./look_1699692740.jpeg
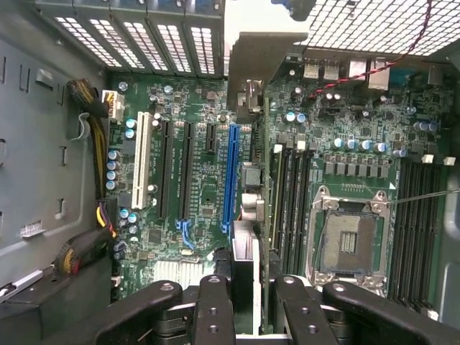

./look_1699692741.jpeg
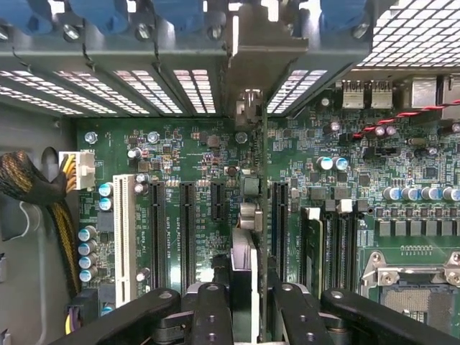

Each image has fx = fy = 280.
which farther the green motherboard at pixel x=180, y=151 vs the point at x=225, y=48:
the green motherboard at pixel x=180, y=151
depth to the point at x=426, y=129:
19.0 cm
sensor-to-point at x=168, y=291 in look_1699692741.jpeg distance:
10.3 cm
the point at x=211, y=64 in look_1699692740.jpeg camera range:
22.9 cm
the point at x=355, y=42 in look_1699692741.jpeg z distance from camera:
8.1 cm
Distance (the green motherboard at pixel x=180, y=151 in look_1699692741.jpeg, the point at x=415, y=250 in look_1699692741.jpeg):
17.5 cm
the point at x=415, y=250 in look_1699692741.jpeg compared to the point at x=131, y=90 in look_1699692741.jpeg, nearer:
the point at x=131, y=90 in look_1699692741.jpeg
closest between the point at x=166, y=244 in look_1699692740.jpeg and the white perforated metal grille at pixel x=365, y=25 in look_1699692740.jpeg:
the white perforated metal grille at pixel x=365, y=25 in look_1699692740.jpeg
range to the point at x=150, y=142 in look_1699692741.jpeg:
18.8 cm
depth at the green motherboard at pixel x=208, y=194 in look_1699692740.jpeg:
26.5 cm
